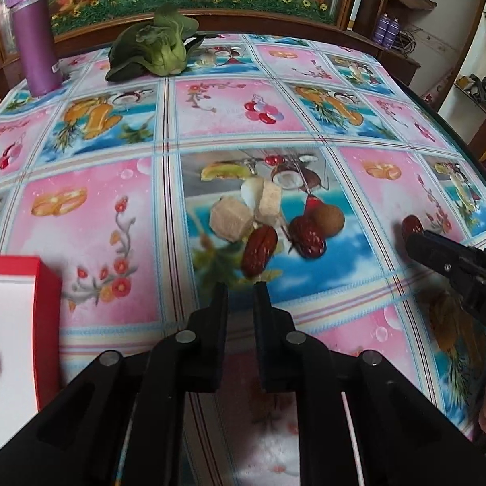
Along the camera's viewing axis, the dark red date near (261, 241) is 14 cm out.
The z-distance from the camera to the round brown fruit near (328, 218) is 15 cm.
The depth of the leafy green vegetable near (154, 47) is 23 cm.
